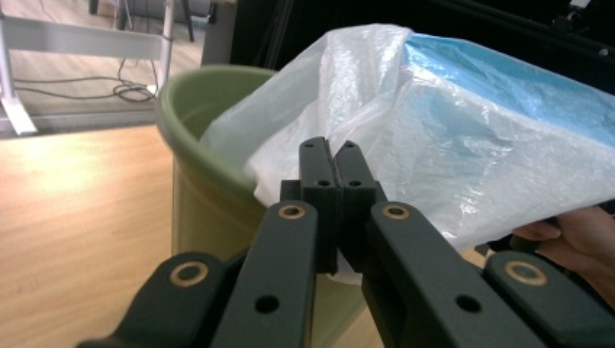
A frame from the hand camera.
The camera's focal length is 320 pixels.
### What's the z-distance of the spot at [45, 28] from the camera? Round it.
The camera is 1.5 m from the spot at [45, 28].

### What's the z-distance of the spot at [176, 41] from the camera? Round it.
The camera is 3.3 m from the spot at [176, 41].

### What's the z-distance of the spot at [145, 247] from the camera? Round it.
The camera is 0.3 m from the spot at [145, 247].

